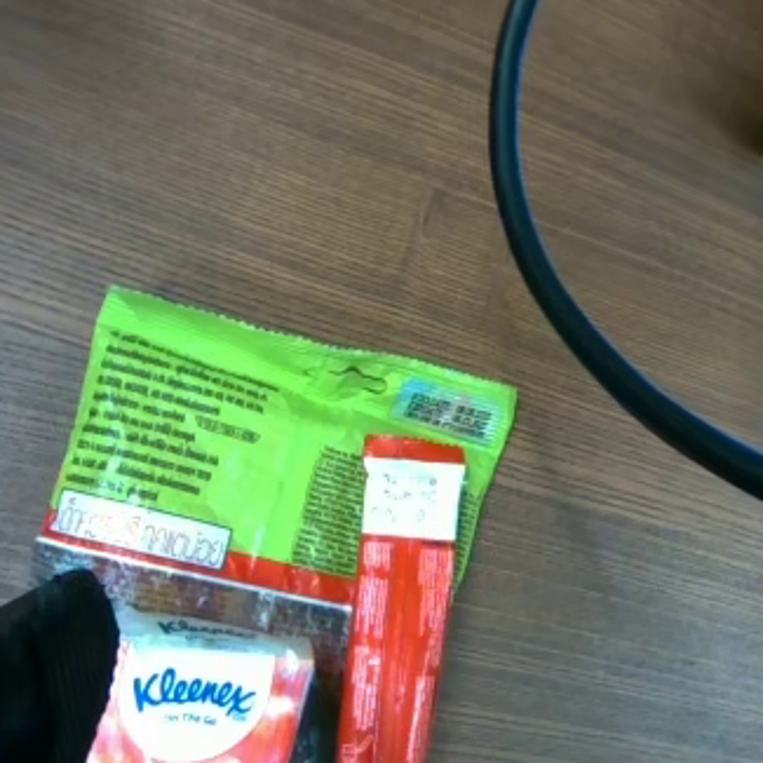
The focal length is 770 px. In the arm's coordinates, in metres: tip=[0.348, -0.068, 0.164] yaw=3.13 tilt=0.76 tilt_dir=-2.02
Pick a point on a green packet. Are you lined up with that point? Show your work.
Green packet: pixel (210, 482)
Going straight down, the gripper lands at: (308, 549)
Gap right in the picture ≈ -0.030 m
Gap up in the picture ≈ 0.020 m
Picture right, in the arm's axes = (cos(yaw), sin(yaw)) = (cos(3.13), sin(3.13)) = (-1.000, 0.012)
Picture up, in the arm's axes = (-sin(yaw), cos(yaw)) = (-0.012, -1.000)
Move = gap right · picture right + gap up · picture up = -0.030 · (-1.000, 0.012) + 0.020 · (-0.012, -1.000) = (0.030, -0.020) m
New position = tip + move = (0.348, -0.068) + (0.030, -0.020) = (0.378, -0.088) m
Length of the move = √(0.030² + (-0.020)²) = 0.036 m
Lined up (within 0.02 m)? 0.036 ≥ 0.02, so no
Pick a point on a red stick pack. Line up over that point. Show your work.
Red stick pack: pixel (414, 468)
Going straight down, the gripper lands at: (308, 549)
Gap right in the picture ≈ 0.031 m
Gap up in the picture ≈ 0.025 m
Picture right, in the arm's axes = (cos(yaw), sin(yaw)) = (cos(3.13), sin(3.13)) = (-1.000, 0.012)
Picture up, in the arm's axes = (-sin(yaw), cos(yaw)) = (-0.012, -1.000)
Move = gap right · picture right + gap up · picture up = 0.031 · (-1.000, 0.012) + 0.025 · (-0.012, -1.000) = (-0.031, -0.025) m
New position = tip + move = (0.348, -0.068) + (-0.031, -0.025) = (0.317, -0.093) m
Length of the move = √((-0.031)² + (-0.025)²) = 0.040 m
Already lined up (within 0.02 m)? 0.040 ≥ 0.02, so no
